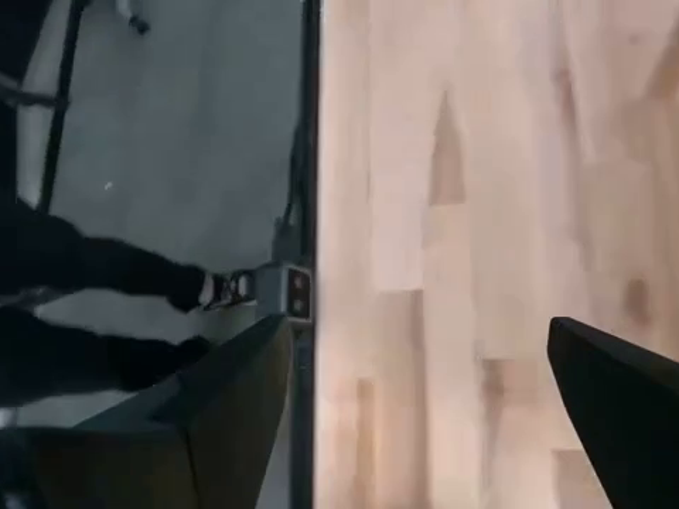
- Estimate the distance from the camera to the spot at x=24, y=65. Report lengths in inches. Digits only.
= 80.9
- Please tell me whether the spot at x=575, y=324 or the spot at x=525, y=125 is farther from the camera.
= spot at x=525, y=125
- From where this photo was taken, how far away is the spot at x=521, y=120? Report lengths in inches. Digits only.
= 14.4
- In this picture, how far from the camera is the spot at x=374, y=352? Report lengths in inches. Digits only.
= 14.6
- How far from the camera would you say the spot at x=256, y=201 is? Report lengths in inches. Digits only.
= 59.0
